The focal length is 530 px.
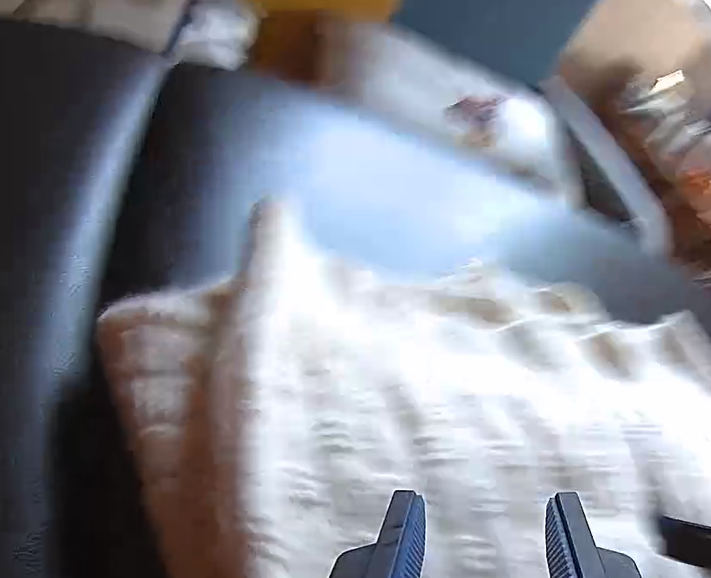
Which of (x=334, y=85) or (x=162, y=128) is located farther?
(x=334, y=85)

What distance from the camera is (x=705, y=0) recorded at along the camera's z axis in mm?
1187

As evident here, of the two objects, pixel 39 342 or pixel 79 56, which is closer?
pixel 39 342

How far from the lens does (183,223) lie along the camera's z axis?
26.9cm

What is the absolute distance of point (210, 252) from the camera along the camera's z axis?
0.866ft

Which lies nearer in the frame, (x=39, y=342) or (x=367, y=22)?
(x=39, y=342)

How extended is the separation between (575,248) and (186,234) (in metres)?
0.382

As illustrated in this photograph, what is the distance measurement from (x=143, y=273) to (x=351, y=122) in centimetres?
25.2

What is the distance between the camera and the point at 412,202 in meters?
0.393

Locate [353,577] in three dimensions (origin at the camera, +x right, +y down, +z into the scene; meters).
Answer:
(-0.002, 0.050, 0.083)

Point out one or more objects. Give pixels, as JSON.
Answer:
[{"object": "cream knitted sweater", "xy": [466, 417]}]

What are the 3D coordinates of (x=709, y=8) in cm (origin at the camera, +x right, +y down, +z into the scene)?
(98.4, -91.4, 118.3)

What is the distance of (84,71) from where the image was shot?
31.4 centimetres

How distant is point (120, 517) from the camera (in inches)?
6.36

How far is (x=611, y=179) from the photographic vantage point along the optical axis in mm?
827

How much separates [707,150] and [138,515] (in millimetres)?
1526

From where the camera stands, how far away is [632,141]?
3.967 ft

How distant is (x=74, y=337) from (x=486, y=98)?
79.8cm
